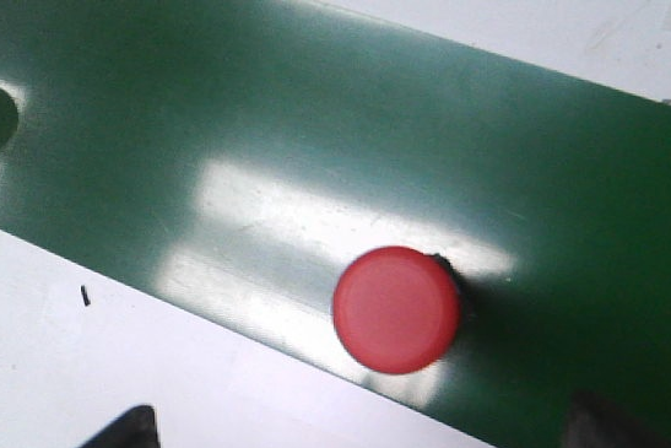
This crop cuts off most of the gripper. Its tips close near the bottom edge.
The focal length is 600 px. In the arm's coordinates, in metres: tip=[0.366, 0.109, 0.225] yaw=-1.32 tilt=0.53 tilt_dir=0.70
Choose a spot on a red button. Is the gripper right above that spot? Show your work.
Red button: at (394, 297)
Going straight down, the gripper lands at: (445, 391)
Offset right in the picture ≈ 0.000 m
Offset up in the picture ≈ 0.031 m
Picture right, in the arm's axes = (cos(yaw), sin(yaw)) = (cos(-1.32), sin(-1.32)) = (0.248, -0.969)
Picture up, in the arm's axes = (-sin(yaw), cos(yaw)) = (0.969, 0.248)
Move = offset right × picture right + offset up × picture up = 0.000 × (0.248, -0.969) + 0.031 × (0.969, 0.248) = (0.030, 0.008) m
Target = tip + move = (0.366, 0.109) + (0.030, 0.008) = (0.396, 0.117) m
Distance to move = √(0.030² + 0.008²) = 0.031 m
Lined up (within 0.02 m)? 0.031 ≥ 0.02, so no
